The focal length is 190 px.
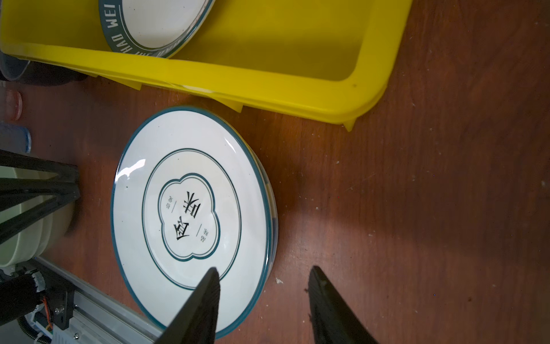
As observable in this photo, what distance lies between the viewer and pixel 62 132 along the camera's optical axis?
343 millimetres

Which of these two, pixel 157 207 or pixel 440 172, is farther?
pixel 157 207

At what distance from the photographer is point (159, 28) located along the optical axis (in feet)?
0.738

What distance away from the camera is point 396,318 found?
0.149 m

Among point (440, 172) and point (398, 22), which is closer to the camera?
point (398, 22)

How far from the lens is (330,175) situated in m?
0.167

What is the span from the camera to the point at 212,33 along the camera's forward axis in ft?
0.681

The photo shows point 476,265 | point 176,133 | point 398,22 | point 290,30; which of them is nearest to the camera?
point 398,22

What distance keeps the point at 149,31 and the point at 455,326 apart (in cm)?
38.7

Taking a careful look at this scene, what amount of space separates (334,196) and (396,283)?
7.6 cm

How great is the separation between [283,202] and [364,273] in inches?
3.33

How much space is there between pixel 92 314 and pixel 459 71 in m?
0.524

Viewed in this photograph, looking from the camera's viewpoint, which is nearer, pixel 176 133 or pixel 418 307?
pixel 418 307

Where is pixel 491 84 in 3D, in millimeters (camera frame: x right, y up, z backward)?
(151, 51, -128)

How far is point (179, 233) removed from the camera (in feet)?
0.669

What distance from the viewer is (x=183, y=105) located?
0.768 ft

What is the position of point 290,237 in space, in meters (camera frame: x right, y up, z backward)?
(0.025, -0.061, -0.180)

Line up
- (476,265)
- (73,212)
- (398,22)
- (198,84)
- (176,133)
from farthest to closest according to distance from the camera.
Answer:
1. (73,212)
2. (176,133)
3. (476,265)
4. (198,84)
5. (398,22)

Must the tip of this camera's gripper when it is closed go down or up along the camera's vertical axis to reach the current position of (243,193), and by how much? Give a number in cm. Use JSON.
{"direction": "up", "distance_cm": 2.9}

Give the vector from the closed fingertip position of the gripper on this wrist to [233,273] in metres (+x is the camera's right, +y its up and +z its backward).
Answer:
(-0.026, -0.036, -0.074)

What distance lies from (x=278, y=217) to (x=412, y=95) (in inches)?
5.60

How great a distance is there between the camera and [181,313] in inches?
2.56

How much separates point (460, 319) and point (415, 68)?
17.0 cm

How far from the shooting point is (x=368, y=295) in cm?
15.6

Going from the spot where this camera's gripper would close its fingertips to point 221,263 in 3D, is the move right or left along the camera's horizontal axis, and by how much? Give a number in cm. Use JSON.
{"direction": "left", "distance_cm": 3.8}

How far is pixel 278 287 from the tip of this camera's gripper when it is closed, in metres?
0.107

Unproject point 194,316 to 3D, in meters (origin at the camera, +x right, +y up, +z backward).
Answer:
(-0.023, -0.046, -0.064)
